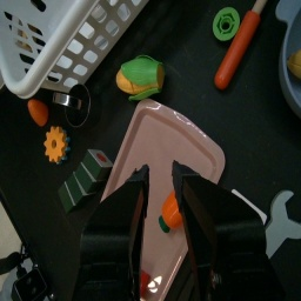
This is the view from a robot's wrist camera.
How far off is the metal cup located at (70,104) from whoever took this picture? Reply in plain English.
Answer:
Somewhere near 29.7cm.
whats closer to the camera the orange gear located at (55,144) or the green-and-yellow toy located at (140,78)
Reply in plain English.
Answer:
The green-and-yellow toy is nearer.
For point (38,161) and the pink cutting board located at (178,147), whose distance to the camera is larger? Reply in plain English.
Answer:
The more distant is point (38,161).
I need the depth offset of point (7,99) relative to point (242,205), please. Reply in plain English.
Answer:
40.3cm.
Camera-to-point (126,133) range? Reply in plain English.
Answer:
About 31.8cm from the camera.
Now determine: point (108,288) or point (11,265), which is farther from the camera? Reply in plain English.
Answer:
Point (11,265) is further away.
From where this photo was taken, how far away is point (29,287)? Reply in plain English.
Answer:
37.2cm, roughly.
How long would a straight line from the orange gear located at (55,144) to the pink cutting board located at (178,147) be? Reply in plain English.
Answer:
It comes to 26.7cm.
